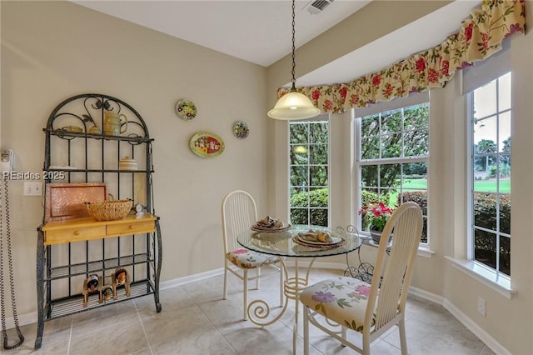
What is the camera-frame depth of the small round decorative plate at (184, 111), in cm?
272.9
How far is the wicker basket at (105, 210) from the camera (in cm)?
194.6
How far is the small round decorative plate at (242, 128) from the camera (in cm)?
316.6
